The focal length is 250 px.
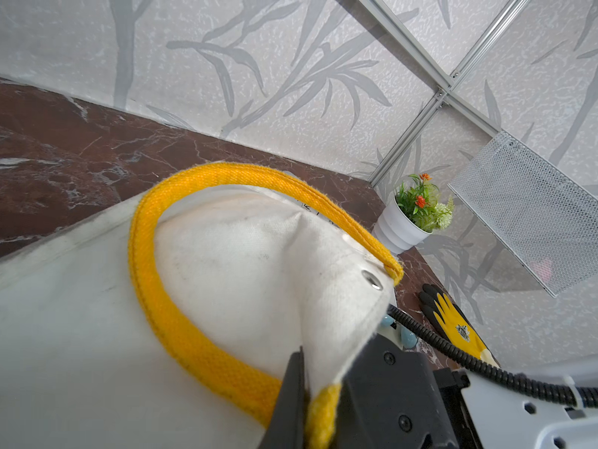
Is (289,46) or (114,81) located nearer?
(114,81)

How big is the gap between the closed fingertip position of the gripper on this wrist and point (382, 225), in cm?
58.1

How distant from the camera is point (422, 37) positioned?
642 mm

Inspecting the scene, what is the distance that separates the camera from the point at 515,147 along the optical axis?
0.599m

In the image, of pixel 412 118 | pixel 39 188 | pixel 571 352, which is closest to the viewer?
pixel 39 188

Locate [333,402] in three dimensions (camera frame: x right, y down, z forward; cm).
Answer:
(1.0, 4.8, 7.3)

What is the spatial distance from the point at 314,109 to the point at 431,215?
404 millimetres

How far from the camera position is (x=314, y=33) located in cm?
55.0

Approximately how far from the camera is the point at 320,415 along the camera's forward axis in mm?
70

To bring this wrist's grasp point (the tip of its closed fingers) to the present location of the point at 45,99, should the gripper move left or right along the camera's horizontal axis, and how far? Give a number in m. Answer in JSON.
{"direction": "left", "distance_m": 0.396}

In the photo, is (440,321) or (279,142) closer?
(440,321)

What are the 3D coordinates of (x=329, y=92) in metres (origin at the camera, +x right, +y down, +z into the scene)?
(0.082, -0.330, 0.666)

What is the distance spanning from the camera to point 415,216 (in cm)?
59.6

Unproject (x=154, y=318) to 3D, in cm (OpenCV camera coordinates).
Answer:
(-7.2, 4.4, 13.1)

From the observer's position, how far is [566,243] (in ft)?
1.709

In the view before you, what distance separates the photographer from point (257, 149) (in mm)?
701

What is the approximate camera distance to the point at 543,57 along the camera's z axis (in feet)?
1.995

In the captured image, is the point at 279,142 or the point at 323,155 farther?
the point at 323,155

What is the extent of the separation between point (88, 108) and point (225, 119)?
251 millimetres

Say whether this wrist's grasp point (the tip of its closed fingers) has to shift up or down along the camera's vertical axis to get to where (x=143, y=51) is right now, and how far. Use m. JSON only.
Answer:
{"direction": "up", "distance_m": 0.342}

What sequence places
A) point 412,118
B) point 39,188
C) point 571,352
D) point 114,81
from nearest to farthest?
point 39,188, point 114,81, point 571,352, point 412,118

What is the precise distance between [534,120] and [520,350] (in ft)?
1.869

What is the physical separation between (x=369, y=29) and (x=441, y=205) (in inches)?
17.14

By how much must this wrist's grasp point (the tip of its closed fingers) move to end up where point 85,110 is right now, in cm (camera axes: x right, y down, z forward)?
(-36.1, -22.9, 35.0)

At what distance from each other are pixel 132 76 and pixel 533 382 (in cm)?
66.0

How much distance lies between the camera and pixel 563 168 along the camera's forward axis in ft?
1.881

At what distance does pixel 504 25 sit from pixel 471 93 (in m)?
0.175
